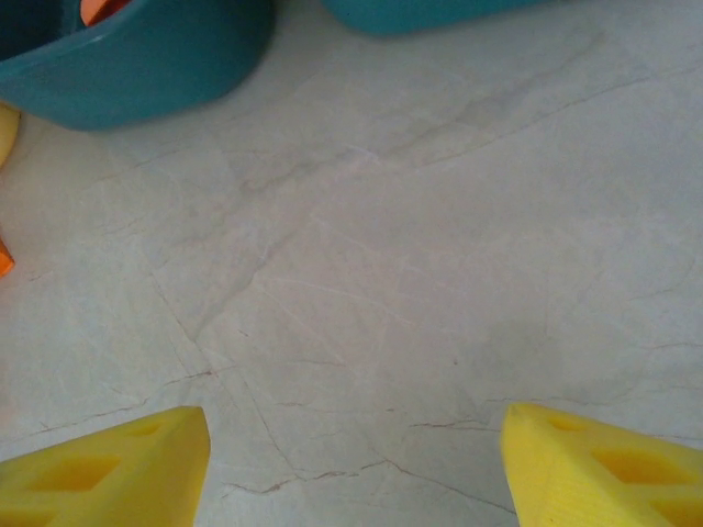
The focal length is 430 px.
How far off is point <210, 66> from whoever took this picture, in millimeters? 182
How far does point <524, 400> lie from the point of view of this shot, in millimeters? 141
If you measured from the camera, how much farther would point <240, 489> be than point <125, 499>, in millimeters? 107
